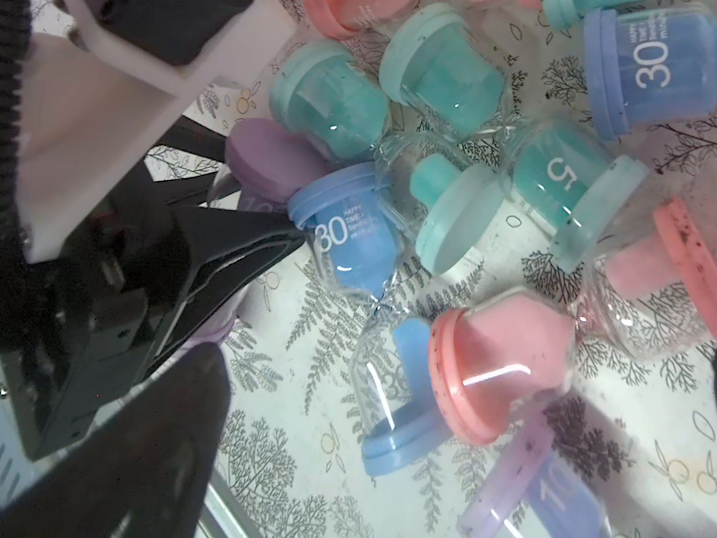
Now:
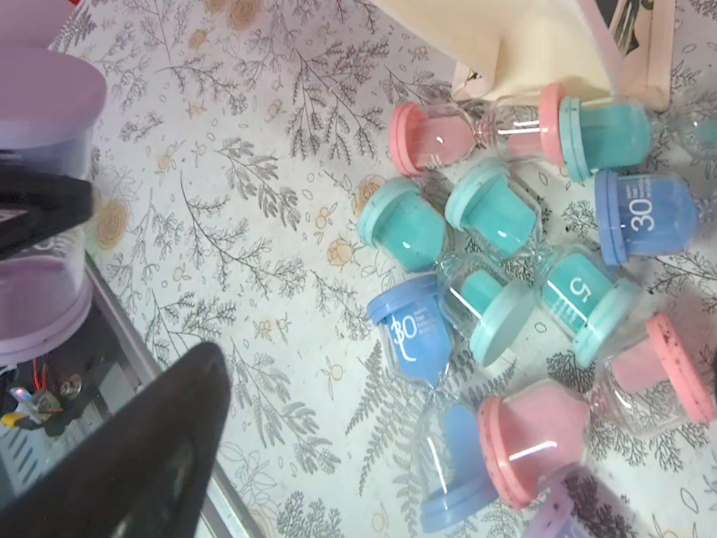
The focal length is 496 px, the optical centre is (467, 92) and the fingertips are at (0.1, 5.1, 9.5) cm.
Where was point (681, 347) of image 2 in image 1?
[704, 246]
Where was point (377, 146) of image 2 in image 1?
[300, 5]
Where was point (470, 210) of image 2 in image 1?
[415, 76]
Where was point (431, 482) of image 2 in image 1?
[375, 415]
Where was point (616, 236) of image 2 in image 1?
[614, 98]
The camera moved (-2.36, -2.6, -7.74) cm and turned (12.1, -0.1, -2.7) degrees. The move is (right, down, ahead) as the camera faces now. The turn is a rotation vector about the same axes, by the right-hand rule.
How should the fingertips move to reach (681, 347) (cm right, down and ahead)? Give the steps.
Same point in image 1: (704, 246)
Lens distortion: small
Corrected for the turn = (704, 246) rotated by (-12.1, 0.1, 2.7) degrees = (718, 384)
Shift in x = 718 - 681 = 37 px
Pixels from centre = 718 - 467 = 251 px
Depth = (focal length * move right - pixels from centre * move ahead) / shift = (496 * (-2.36) - 251 * (-7.74)) / 37 = (-1170.56 - (-1942.74)) / 37 = 772.18 / 37 = 20.9 cm
Right of the camera ~ 9.0 cm
Down from the camera ~ 10.0 cm
From the fingertips = (right, down, depth) - fingertips = (9.0, 10.0, 20.9) - (0.1, 5.1, 9.5) = (8.9, 4.9, 11.4) cm
Between the fingers? no
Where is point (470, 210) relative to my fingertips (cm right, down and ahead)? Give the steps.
Same point in image 1: (415, 76)
Lens distortion: small
Corrected for the turn = (415, 76) rotated by (-12.1, 0.1, 2.7) degrees = (413, 179)
Shift in x = 413 - 470 = -57 px
Pixels from centre = 413 - 467 = -54 px
Depth = (focal length * move right - pixels from centre * move ahead) / shift = (496 * (-2.36) - (-54) * (-7.74)) / (-57) = (-1170.56 - 417.96) / (-57) = -1588.52 / (-57) = 27.9 cm
Right of the camera ~ 0.2 cm
Down from the camera ~ 6.2 cm
From the fingertips = (right, down, depth) - fingertips = (0.2, 6.2, 27.9) - (0.1, 5.1, 9.5) = (0.1, 1.1, 18.4) cm
Between the fingers? no
